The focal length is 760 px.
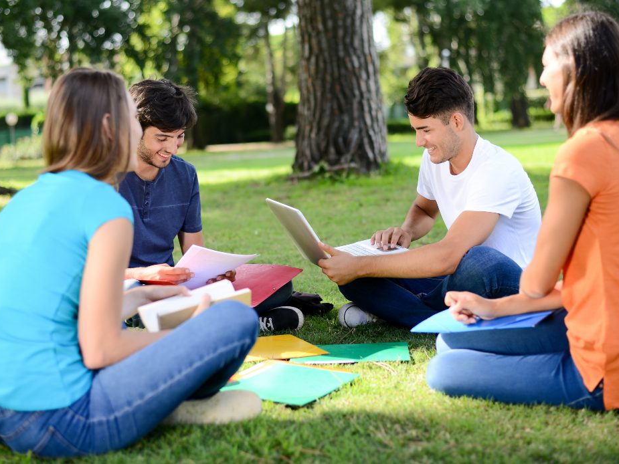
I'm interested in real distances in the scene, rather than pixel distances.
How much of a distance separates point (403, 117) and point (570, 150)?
135ft

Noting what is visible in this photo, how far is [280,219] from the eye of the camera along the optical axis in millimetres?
3681

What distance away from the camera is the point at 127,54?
82.9 ft

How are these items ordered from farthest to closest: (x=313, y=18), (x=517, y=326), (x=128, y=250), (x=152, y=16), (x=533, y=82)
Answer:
(x=533, y=82), (x=152, y=16), (x=313, y=18), (x=517, y=326), (x=128, y=250)

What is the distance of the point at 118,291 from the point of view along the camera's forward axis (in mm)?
2155

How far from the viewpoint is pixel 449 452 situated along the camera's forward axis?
2.34 metres

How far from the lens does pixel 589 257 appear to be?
2.39 m

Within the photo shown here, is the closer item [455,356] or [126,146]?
[126,146]

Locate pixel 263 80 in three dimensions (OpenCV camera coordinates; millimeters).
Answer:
(-2396, -7974, 40043)

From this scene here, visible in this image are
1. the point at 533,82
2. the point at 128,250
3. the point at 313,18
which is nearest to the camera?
the point at 128,250

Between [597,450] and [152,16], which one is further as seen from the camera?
[152,16]

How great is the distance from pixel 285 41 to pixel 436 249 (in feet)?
97.5

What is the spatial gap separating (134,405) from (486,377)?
4.09 ft

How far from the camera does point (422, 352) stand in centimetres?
344

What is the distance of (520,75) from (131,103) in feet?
79.8

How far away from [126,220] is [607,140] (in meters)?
1.45

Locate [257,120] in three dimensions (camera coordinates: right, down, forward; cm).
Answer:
(-222, -475, 3242)

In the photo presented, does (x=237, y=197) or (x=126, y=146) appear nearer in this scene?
(x=126, y=146)

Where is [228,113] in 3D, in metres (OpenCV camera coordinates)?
(-3.35, -4.91, 31.44)

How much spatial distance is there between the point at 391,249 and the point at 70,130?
2.01 m

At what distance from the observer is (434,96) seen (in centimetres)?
351

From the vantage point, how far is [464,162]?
362 centimetres

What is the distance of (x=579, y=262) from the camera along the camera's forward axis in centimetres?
242
